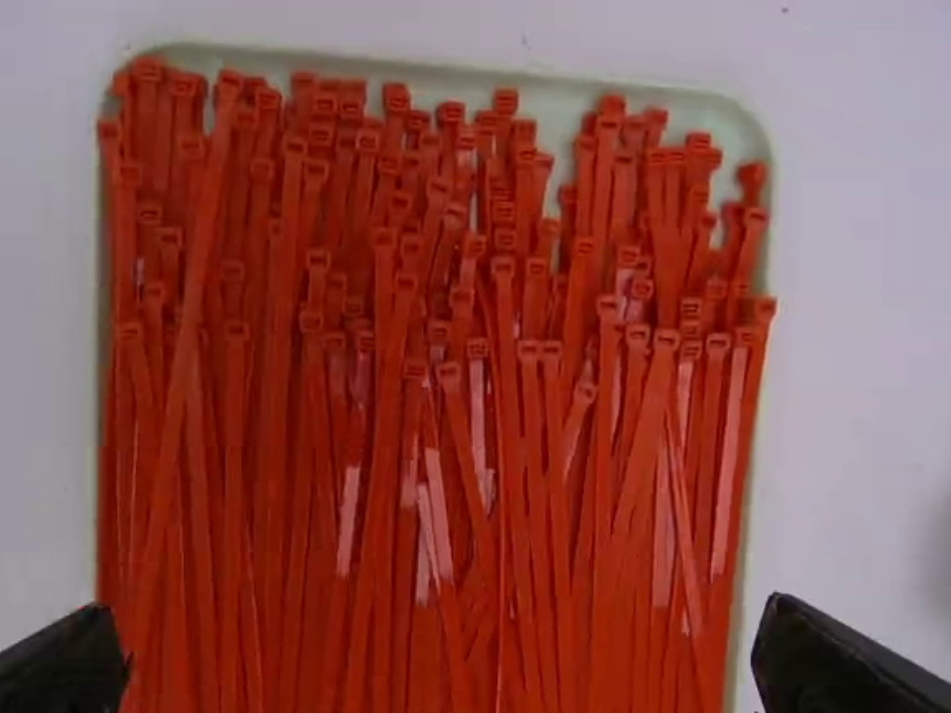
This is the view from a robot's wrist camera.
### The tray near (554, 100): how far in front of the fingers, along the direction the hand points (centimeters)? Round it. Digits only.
21

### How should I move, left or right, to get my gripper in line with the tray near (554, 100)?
right

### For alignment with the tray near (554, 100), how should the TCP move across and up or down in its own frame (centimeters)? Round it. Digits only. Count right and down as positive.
5, -7

